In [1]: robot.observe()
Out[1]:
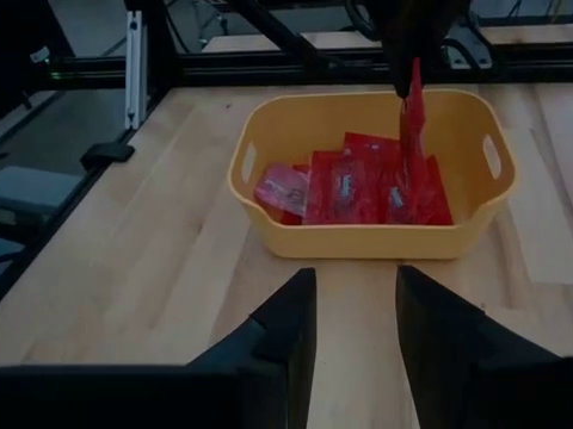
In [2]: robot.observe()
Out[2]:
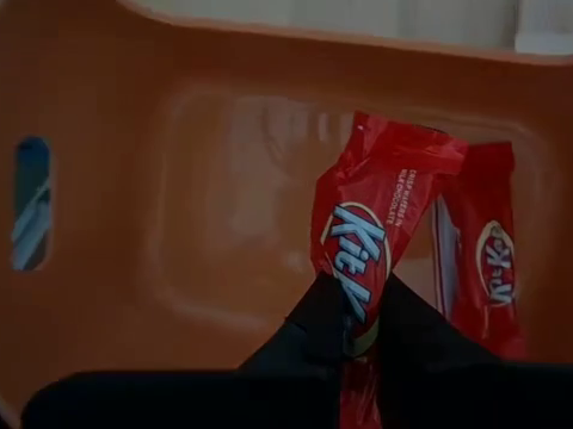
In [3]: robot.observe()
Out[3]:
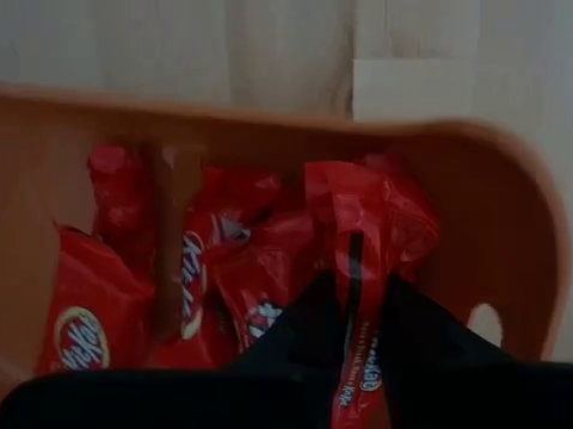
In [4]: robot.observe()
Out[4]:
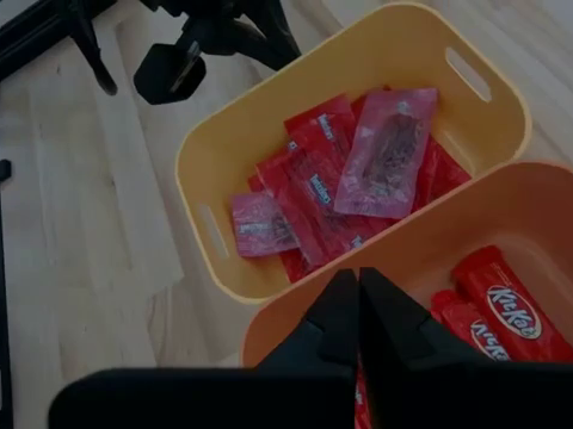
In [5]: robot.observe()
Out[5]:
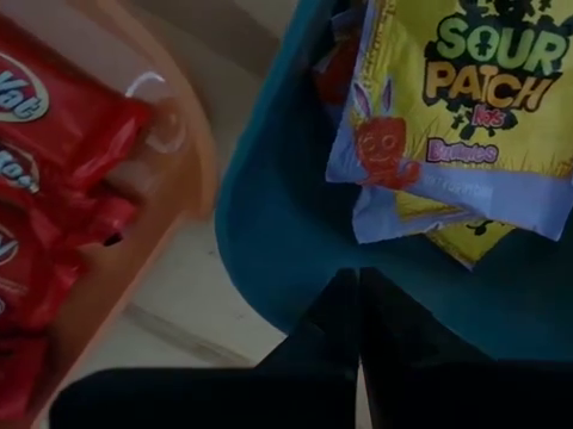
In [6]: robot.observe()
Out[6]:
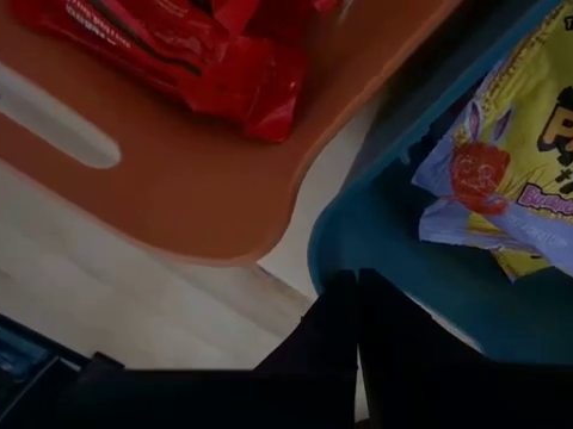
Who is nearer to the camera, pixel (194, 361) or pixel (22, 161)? Pixel (22, 161)
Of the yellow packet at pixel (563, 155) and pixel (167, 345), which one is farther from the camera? Pixel (167, 345)
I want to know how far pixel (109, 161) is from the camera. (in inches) 7.8 in
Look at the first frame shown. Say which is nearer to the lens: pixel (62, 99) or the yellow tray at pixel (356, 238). The yellow tray at pixel (356, 238)
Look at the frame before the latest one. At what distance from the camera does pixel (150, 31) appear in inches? 5.8 in
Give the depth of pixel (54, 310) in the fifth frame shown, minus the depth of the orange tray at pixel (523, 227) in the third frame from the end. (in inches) -2.8 in
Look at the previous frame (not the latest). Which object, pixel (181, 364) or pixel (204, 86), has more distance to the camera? Pixel (181, 364)
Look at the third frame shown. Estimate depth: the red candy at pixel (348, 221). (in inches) 3.5 in
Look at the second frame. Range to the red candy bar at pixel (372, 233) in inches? 3.6 in
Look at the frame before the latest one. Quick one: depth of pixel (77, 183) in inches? 5.8 in
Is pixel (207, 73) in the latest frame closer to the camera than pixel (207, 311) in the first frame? Yes
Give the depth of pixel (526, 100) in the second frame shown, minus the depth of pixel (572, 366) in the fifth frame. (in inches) 4.0 in
